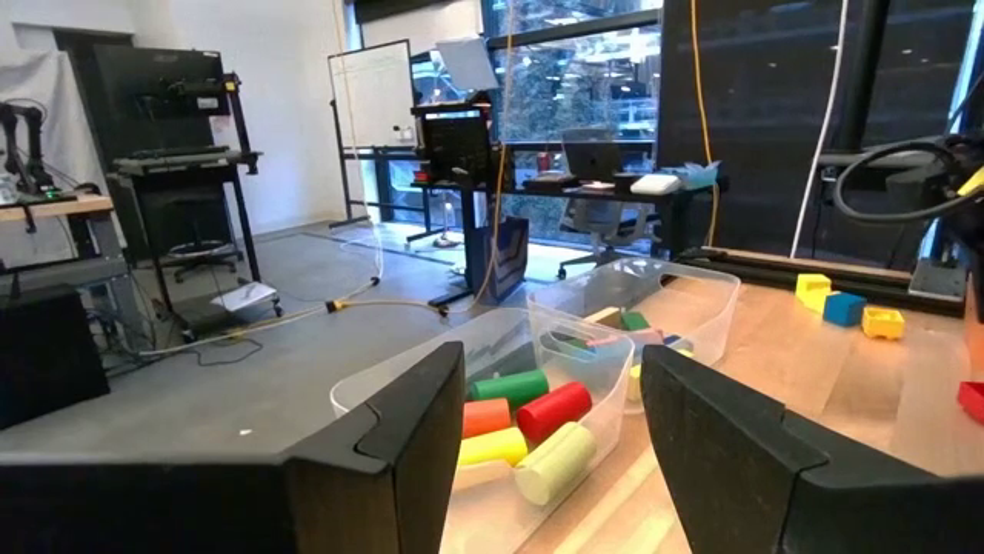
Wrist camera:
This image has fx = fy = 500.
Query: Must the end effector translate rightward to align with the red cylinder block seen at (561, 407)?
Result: yes
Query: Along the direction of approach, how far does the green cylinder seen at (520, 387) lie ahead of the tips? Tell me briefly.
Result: It's 26.0 cm.
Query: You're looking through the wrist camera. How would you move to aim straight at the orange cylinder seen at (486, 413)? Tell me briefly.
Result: 1.8 cm left and 16.7 cm down, roughly.
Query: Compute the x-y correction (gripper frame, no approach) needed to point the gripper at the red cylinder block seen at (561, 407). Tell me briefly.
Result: It's 4.0 cm right and 16.7 cm down.
